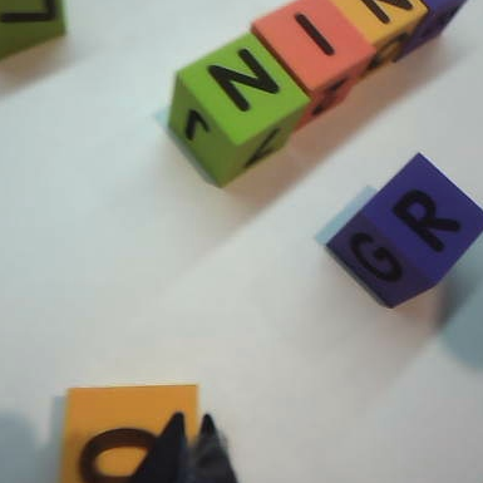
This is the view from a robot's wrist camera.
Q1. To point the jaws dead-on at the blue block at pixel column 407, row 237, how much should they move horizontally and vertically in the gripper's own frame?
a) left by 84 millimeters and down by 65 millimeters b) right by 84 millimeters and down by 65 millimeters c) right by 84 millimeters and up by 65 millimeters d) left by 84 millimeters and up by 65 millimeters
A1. b) right by 84 millimeters and down by 65 millimeters

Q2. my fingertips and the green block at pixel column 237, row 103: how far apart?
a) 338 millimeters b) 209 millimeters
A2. b) 209 millimeters

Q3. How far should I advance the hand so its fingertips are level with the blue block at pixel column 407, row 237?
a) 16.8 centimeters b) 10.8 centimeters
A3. a) 16.8 centimeters

